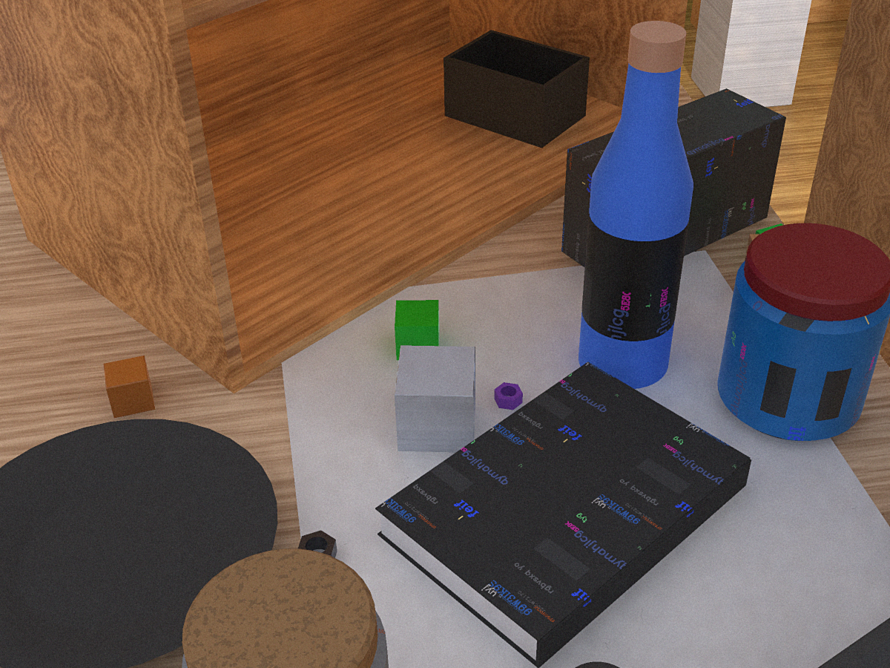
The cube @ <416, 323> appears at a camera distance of 73 centimeters.
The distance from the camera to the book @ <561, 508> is 61 centimeters.
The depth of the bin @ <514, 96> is 94 centimeters.
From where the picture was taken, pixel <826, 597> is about 59 centimeters away.
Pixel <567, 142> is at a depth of 96 centimeters.
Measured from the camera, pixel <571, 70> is 95 centimeters away.
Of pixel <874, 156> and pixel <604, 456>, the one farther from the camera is pixel <874, 156>.
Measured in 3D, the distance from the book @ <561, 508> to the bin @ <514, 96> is 45 centimeters.
